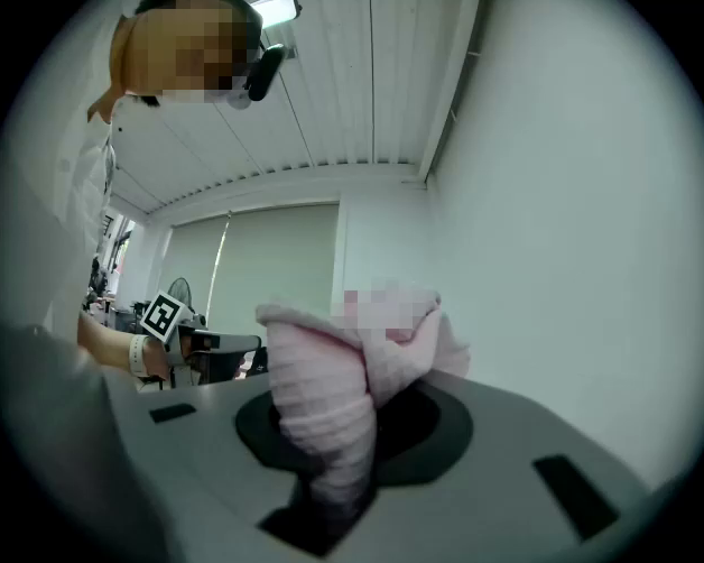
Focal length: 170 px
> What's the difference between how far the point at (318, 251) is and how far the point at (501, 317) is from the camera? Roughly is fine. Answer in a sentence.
Taking the point at (501, 317) as the reference, the point at (318, 251) is farther away by 1.0 m.
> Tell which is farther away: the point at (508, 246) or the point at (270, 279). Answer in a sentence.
Of the two, the point at (508, 246) and the point at (270, 279), the farther is the point at (270, 279).
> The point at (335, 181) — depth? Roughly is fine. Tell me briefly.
The depth of the point at (335, 181) is 1.7 m.
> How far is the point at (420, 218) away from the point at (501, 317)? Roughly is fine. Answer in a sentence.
The real-world distance between the point at (420, 218) and the point at (501, 317) is approximately 1.2 m.
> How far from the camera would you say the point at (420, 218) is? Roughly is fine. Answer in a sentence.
The distance between the camera and the point at (420, 218) comes out to 1.6 m.
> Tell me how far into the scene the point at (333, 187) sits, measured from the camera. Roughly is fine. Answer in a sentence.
From where the picture was taken, the point at (333, 187) is about 1.7 m away.
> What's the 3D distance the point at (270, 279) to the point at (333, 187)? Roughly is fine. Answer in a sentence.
The real-world distance between the point at (270, 279) and the point at (333, 187) is approximately 1.2 m.
